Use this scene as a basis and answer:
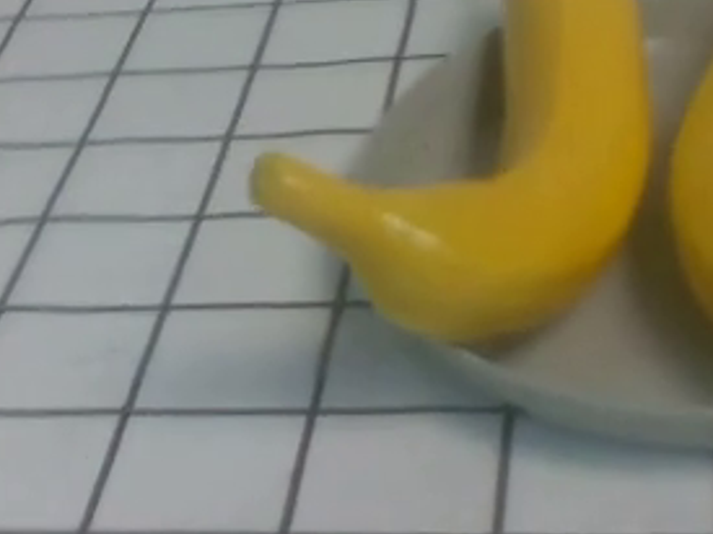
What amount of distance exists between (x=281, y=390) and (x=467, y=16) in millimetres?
187

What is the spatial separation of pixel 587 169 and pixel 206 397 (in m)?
0.11

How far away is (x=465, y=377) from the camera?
1.253 ft

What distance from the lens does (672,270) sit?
40.8 centimetres

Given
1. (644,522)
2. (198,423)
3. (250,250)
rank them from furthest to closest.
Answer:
1. (250,250)
2. (198,423)
3. (644,522)

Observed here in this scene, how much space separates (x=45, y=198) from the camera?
488 mm

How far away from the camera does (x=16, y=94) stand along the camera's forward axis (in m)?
0.54

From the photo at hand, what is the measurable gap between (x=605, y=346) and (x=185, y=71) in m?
0.21

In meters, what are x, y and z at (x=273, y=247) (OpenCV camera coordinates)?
(-0.024, -0.006, 0.450)

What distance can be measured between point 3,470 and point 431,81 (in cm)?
17.3

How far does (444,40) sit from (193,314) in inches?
5.91

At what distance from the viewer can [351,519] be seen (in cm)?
36.4

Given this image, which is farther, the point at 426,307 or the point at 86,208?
the point at 86,208

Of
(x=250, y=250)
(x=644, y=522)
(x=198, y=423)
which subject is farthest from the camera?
(x=250, y=250)

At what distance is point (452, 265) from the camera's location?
353mm

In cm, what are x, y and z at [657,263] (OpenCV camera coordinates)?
(7.8, -0.1, 41.2)

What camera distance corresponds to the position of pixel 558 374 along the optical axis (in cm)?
38.5

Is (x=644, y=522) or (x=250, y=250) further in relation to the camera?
(x=250, y=250)

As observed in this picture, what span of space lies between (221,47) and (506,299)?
0.22m

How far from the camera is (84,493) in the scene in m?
0.38

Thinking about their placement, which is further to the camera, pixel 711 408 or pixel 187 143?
pixel 187 143

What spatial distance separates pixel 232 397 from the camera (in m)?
0.40

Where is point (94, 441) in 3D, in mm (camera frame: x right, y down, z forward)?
(-66, 44, 397)
